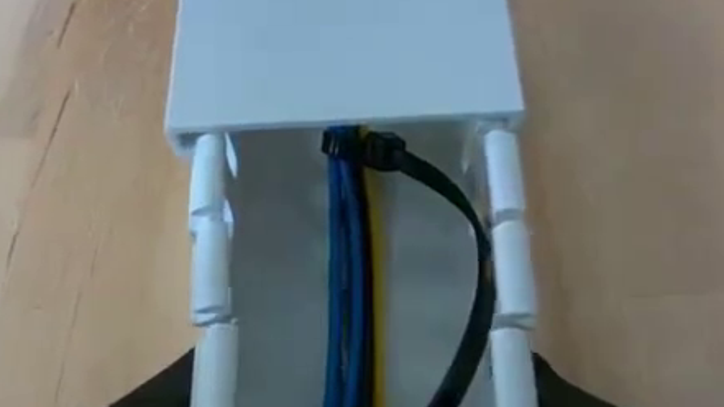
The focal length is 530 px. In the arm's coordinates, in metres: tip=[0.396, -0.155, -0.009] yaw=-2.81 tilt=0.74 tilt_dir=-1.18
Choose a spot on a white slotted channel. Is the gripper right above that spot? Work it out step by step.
White slotted channel: pixel (209, 283)
Where the gripper would land: (347, 368)
Offset right in the image ~ -0.021 m
Offset up in the image ~ 0.006 m
Image right, in the arm's axes = (cos(yaw), sin(yaw)) = (cos(-2.81), sin(-2.81)) = (-0.946, -0.326)
Image up, in the arm's axes = (-sin(yaw), cos(yaw)) = (0.326, -0.946)
Move = offset right * image right + offset up * image up = -0.021 * (-0.946, -0.326) + 0.006 * (0.326, -0.946) = (0.022, 0.001) m
Goal = tip + move = (0.396, -0.155) + (0.022, 0.001) = (0.418, -0.154) m
Distance to move = sqrt(0.022**2 + 0.001**2) = 0.022 m
Lined up (within 0.02 m)? 0.022 >= 0.02, so no
